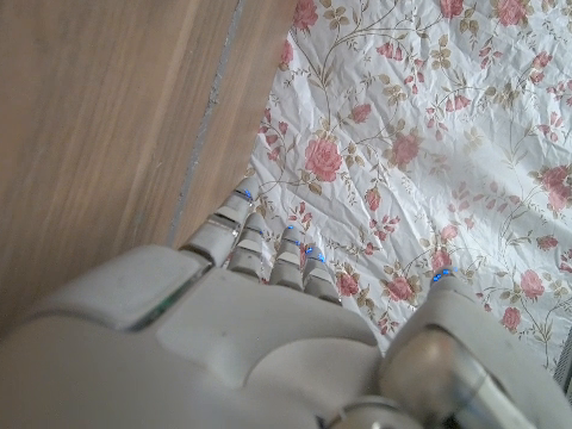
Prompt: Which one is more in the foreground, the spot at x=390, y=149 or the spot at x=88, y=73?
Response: The spot at x=88, y=73 sits closer.

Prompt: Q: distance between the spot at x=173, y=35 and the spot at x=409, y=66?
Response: About 490 millimeters, straight-line.

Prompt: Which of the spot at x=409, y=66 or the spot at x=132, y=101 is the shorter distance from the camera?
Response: The spot at x=132, y=101 is in front.

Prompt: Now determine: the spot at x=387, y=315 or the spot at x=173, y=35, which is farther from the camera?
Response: The farther one is the spot at x=387, y=315.

